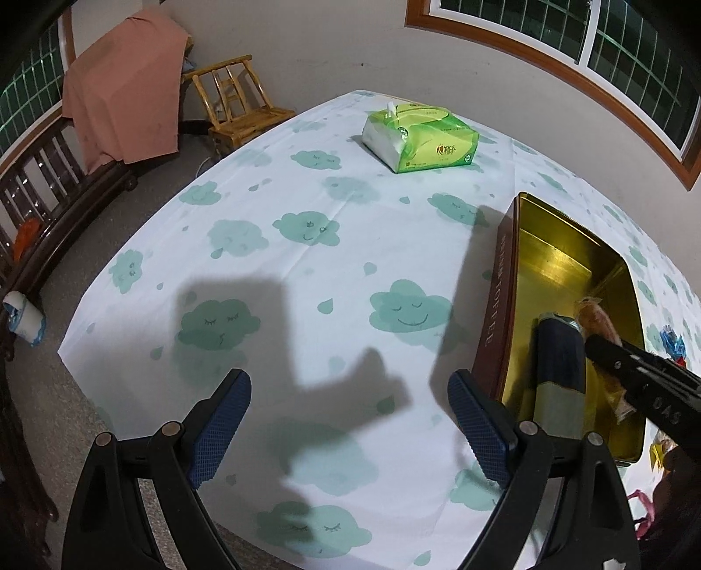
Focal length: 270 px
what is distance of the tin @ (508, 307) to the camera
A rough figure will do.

~15cm

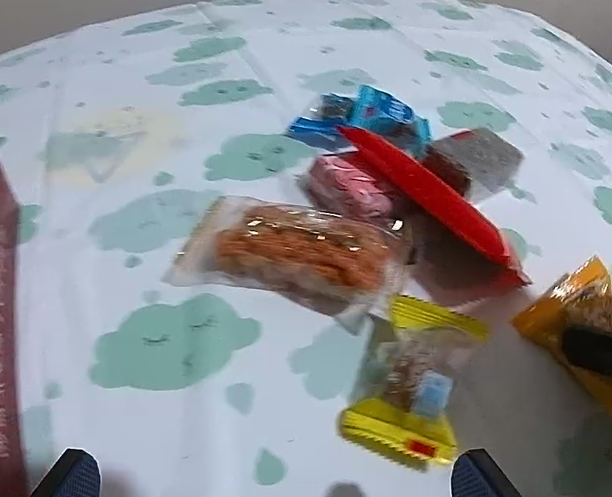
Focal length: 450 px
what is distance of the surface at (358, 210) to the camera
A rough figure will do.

~21cm

